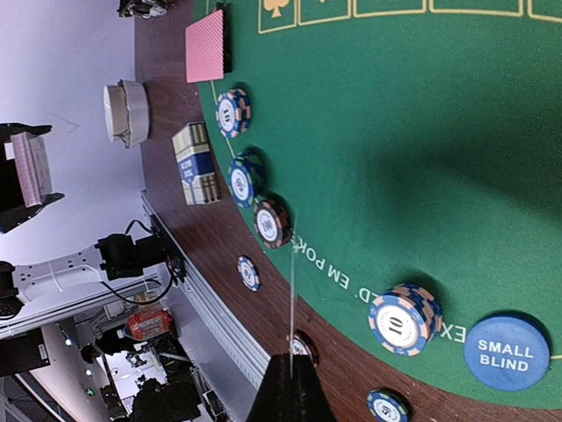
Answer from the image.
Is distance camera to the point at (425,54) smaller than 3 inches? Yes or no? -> no
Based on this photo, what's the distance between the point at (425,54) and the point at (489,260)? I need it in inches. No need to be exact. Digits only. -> 4
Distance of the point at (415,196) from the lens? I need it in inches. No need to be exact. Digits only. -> 5
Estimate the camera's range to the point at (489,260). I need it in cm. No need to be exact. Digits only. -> 11
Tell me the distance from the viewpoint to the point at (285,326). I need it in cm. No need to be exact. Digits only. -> 29
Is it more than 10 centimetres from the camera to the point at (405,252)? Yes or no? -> yes
